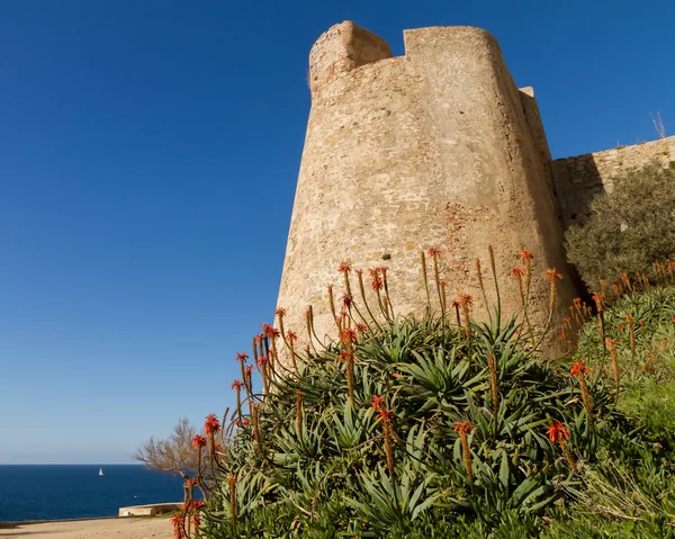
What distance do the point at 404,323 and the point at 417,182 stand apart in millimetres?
5858

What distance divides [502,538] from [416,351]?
2.21m

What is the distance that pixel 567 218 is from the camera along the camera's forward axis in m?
13.2

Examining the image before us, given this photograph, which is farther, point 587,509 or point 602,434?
point 602,434

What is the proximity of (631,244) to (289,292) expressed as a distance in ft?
24.6

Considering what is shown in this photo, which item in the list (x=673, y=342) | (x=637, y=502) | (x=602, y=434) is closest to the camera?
(x=637, y=502)

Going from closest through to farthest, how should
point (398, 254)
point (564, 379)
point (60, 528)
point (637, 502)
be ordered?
point (637, 502), point (564, 379), point (398, 254), point (60, 528)

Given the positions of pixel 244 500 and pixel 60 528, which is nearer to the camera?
pixel 244 500

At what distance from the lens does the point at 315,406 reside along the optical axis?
16.2ft

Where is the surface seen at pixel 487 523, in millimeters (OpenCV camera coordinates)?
(973, 1648, 3314)

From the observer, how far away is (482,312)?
9.77 metres

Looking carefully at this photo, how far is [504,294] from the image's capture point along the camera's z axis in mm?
9930

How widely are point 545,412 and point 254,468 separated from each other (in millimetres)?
2599

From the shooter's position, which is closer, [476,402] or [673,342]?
[476,402]

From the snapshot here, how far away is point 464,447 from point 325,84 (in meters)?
11.3

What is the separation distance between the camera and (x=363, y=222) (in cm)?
1081

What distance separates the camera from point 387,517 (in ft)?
11.3

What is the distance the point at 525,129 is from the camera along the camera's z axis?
41.9ft

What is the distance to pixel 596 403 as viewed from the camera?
4543mm

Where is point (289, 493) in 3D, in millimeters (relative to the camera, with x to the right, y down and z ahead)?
(-383, 1794, 4098)

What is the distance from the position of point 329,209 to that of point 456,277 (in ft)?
10.4

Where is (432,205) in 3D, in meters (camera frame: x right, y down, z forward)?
(1.98, -1.33, 10.64)

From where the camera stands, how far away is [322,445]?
438cm
